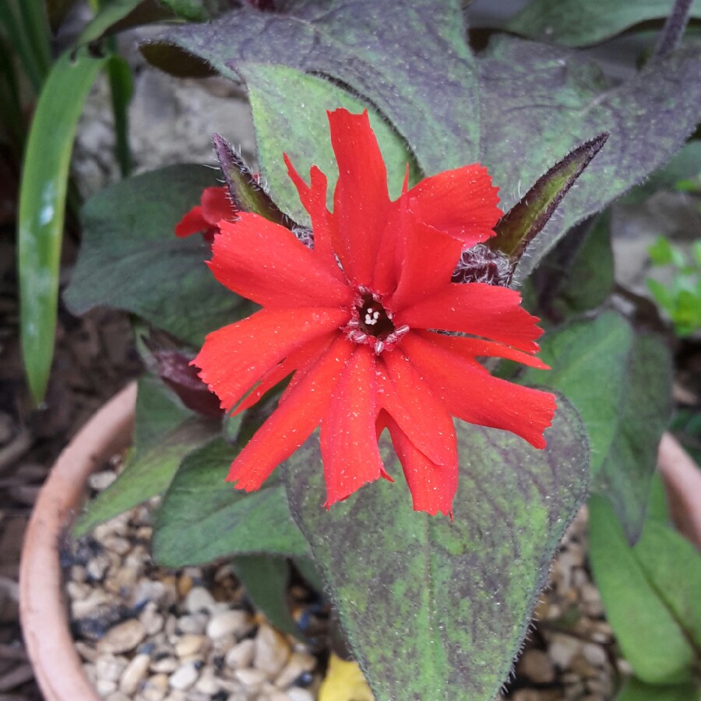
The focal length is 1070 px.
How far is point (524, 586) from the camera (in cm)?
14.8
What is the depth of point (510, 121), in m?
0.17
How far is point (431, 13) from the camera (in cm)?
16.9
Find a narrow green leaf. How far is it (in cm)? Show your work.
Location: (48, 207)
Endpoints: (36, 400), (64, 54)
Span in pixels = sqrt((64 - 36)**2 + (400 - 54)**2) = 347 px
Actual span ~ 7.8 cm
Distance from the camera = focal length * actual span / span in pixels = 1070 * 7.8 / 347 = 24.1 cm
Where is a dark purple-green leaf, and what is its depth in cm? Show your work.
Location: (614, 403)
Endpoints: (592, 319), (637, 537)
Span in pixels = sqrt((637 - 592)**2 + (537 - 319)**2) = 223 px
Actual span ~ 4.1 cm
Distance from the camera = focal length * actual span / span in pixels = 1070 * 4.1 / 223 = 19.7 cm
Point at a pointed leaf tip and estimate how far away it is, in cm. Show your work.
Location: (541, 202)
Endpoints: (499, 250), (604, 132)
Span in pixels = sqrt((604 - 499)**2 + (250 - 132)**2) = 158 px
Actual span ~ 2.2 cm
Distance from the camera = focal length * actual span / span in pixels = 1070 * 2.2 / 158 = 14.9 cm
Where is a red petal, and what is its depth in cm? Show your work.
Location: (358, 195)
Endpoints: (354, 115), (363, 283)
Span in pixels = sqrt((363 - 354)**2 + (283 - 115)**2) = 168 px
Actual span ~ 2.2 cm
Distance from the camera = focal length * actual span / span in pixels = 1070 * 2.2 / 168 = 14.0 cm
